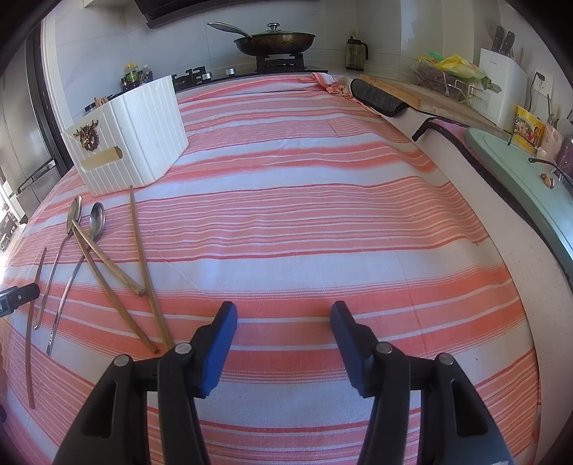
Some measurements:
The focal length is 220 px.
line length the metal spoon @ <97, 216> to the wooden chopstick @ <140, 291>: 131 mm.
